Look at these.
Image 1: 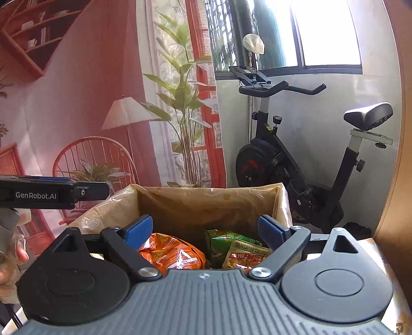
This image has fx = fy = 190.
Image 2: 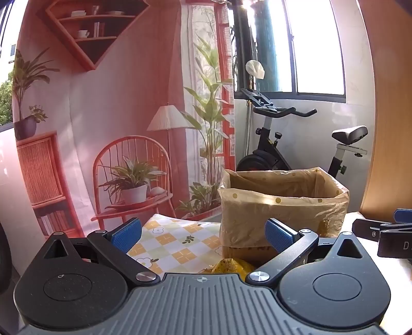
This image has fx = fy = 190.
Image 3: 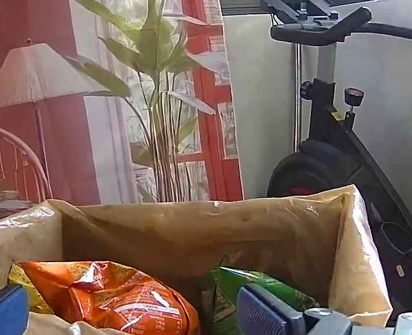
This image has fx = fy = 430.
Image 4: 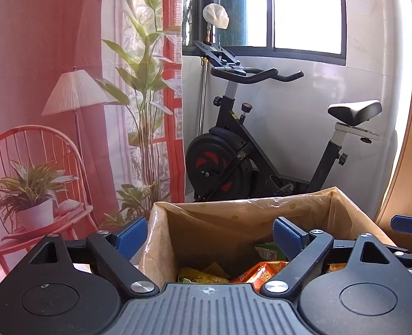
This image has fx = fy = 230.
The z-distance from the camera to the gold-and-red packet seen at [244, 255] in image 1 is 23.7cm.
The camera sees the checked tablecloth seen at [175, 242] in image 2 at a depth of 58.7cm.
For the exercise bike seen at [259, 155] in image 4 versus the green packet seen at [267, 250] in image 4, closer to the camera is the green packet.
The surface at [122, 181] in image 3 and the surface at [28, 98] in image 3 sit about 29.1cm from each other.
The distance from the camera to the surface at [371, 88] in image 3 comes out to 124.8cm.
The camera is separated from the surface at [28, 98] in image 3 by 84.4cm.
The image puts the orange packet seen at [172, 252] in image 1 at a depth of 21.6cm.
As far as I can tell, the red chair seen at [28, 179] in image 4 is 54.2cm from the camera.
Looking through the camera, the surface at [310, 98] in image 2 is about 130.2cm away.
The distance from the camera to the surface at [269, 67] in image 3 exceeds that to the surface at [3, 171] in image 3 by 58.7cm.
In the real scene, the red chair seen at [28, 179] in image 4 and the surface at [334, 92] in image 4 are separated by 138.1cm, point to point.
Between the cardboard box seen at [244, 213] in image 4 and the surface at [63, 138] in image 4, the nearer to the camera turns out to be the cardboard box seen at [244, 213] in image 4.
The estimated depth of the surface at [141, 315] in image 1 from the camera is 3.7cm.
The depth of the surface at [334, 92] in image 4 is 102.0cm.
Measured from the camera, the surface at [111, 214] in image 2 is 86.9cm away.
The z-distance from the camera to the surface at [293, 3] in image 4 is 103.6cm.
